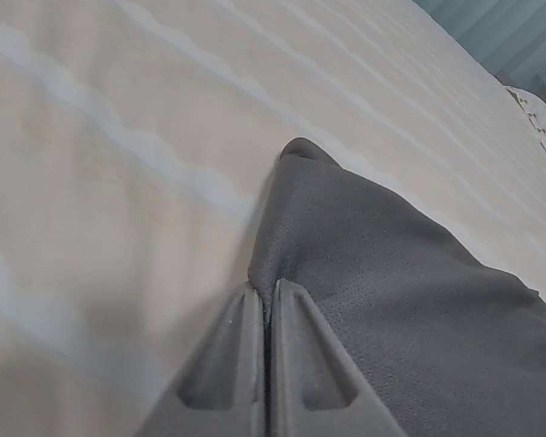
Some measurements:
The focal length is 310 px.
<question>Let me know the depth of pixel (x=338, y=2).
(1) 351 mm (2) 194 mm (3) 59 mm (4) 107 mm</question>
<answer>1</answer>
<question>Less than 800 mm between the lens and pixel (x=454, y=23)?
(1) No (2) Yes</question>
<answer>1</answer>
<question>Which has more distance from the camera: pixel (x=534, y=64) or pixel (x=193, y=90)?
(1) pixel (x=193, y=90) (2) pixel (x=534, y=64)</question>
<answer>2</answer>
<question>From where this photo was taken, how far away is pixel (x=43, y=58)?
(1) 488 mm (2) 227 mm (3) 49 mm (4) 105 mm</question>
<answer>4</answer>
